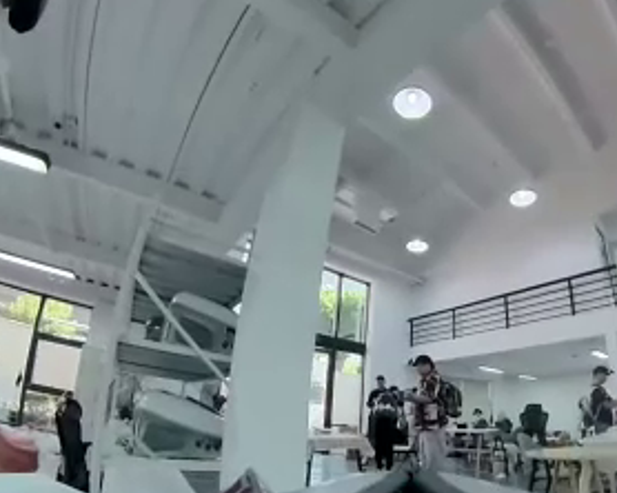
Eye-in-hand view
Give me the depth of the point at [118, 327]. (Unit: cm) Leave out the unit. -> 120
Next: depth of the point at [531, 396] minus depth of the point at [236, 376]. (Unit: cm) Leave out the unit. -> 455
How far back from the lens is the point at [584, 129]? (Unit: cm) Leave out the unit. -> 518
Judge whether the point at [223, 429] lies more than 160 cm away from the camera. -> No
the point at [327, 129] or the point at [183, 416] nearer to camera -> point at [183, 416]
